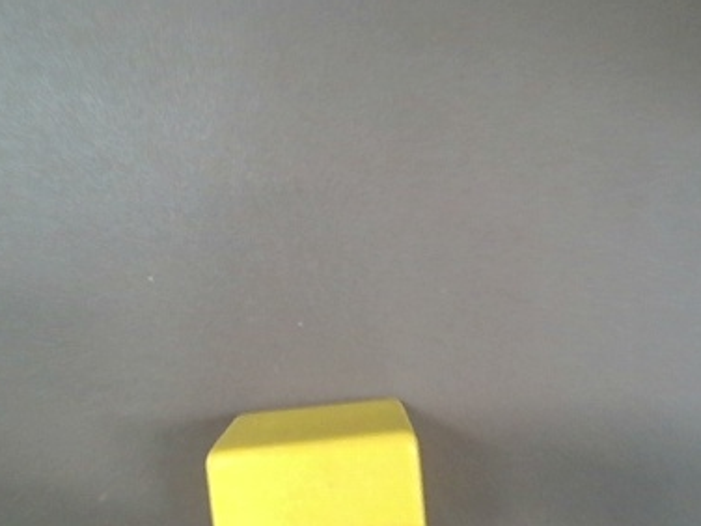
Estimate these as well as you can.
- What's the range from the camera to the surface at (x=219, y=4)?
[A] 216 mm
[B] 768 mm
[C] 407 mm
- A
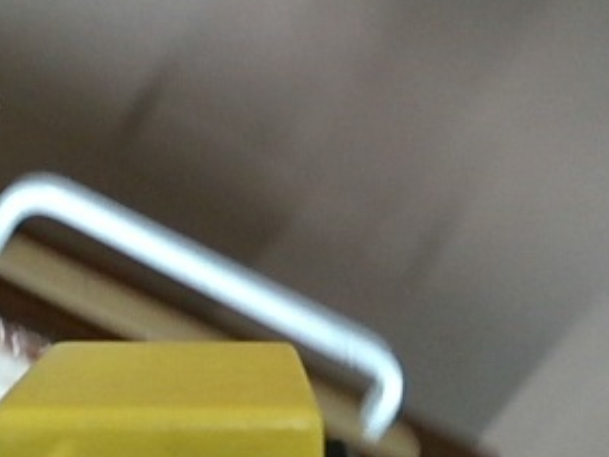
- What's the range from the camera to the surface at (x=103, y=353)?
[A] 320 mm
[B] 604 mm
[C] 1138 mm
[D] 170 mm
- D
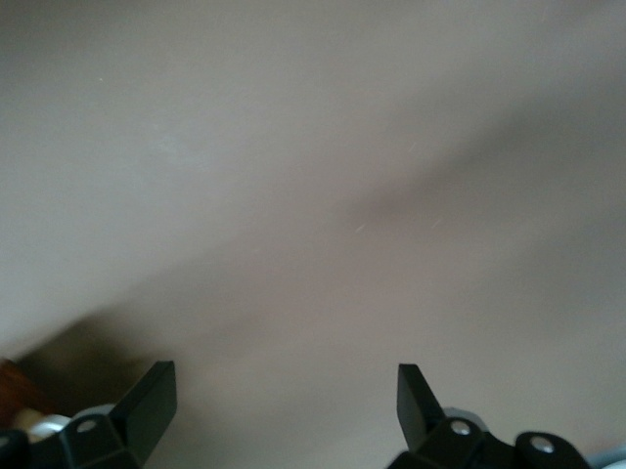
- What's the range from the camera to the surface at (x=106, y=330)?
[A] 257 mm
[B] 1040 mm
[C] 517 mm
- C
